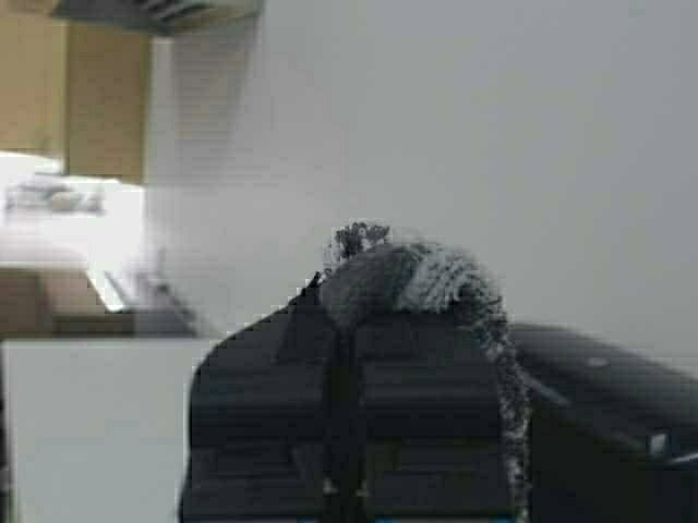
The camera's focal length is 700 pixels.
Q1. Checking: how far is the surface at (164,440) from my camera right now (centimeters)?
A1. Close to 124.1 cm.

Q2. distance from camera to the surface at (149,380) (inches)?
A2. Around 59.1 in.

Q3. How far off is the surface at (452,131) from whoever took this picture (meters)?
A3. About 0.923 m from the camera.

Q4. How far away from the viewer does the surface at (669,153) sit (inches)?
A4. Somewhere near 25.2 in.

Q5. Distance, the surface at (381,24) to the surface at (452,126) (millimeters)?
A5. Around 261 mm, point to point.

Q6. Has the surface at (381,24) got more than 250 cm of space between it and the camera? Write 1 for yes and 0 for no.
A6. 0

